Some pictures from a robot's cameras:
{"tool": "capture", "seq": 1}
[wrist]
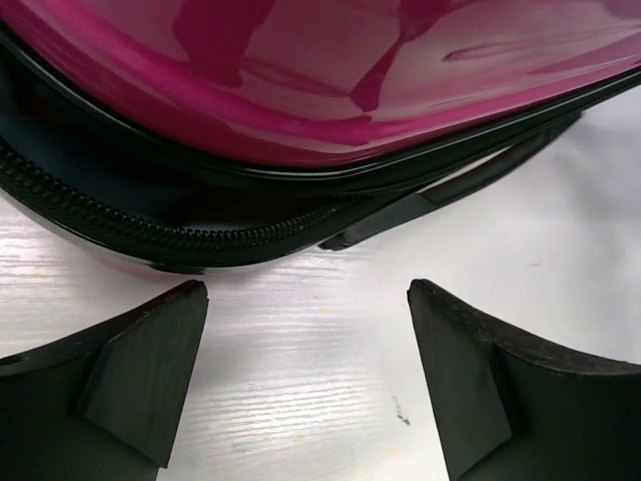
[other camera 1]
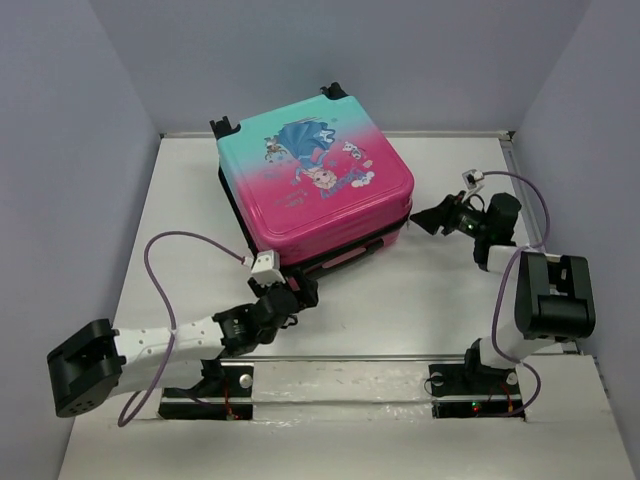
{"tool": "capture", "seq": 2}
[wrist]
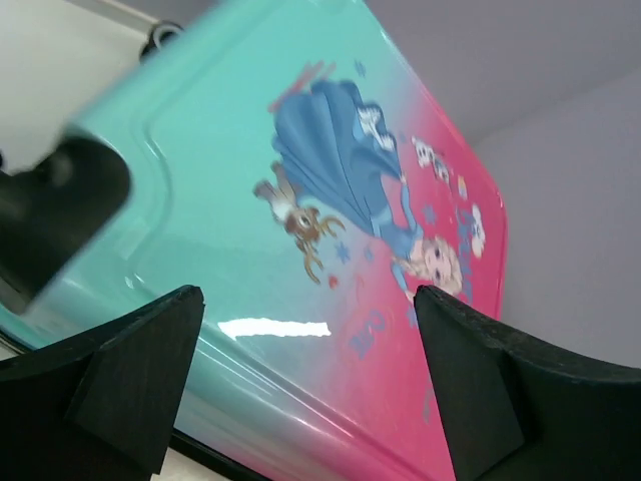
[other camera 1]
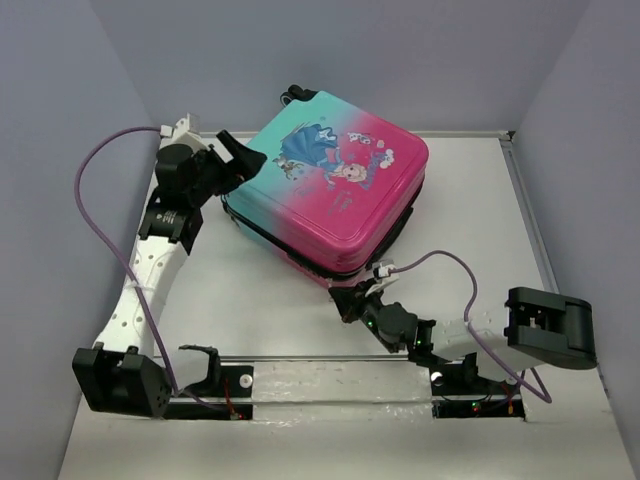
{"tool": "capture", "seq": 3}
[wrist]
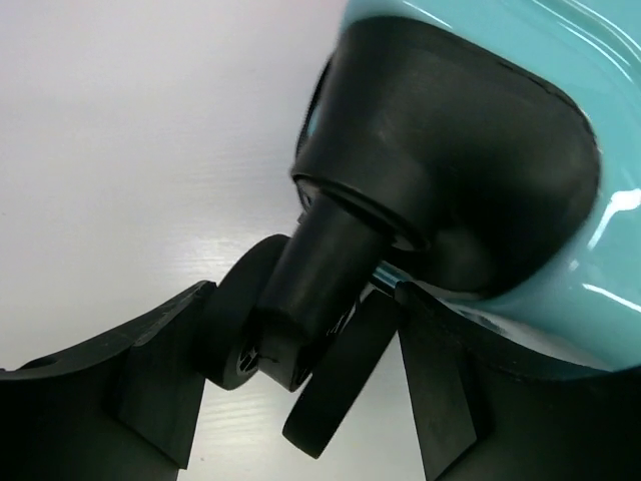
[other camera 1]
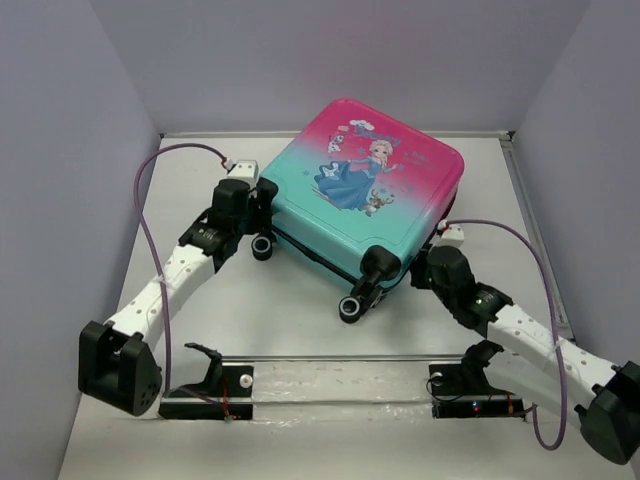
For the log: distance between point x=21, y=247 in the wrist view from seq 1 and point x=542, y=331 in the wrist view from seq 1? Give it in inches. 14.3 in
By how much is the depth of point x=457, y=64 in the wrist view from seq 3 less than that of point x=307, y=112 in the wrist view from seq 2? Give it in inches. 7.3 in
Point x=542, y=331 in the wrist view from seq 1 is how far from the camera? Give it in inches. 13.0 in
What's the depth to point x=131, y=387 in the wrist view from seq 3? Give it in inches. 3.2 in
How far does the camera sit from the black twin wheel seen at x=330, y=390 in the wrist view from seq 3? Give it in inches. 4.4 in
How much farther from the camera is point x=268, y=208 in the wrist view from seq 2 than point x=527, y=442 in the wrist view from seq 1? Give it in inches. 6.8 in
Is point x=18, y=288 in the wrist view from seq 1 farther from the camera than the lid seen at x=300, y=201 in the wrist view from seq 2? nope
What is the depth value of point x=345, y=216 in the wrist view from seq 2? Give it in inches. 11.3 in
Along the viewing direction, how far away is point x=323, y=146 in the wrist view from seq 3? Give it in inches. 4.1 in
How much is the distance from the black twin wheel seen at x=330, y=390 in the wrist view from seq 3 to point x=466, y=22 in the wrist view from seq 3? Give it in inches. 4.2 in
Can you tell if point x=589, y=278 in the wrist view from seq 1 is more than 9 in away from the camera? yep
